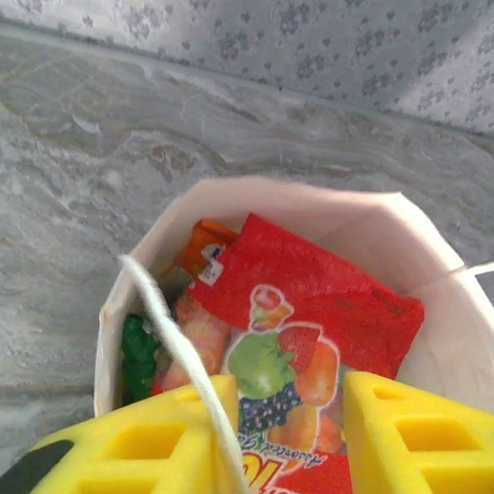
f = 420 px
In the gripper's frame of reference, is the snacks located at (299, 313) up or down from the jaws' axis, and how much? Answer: down: 6.5 centimetres
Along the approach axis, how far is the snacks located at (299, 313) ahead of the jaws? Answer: 12.1 centimetres
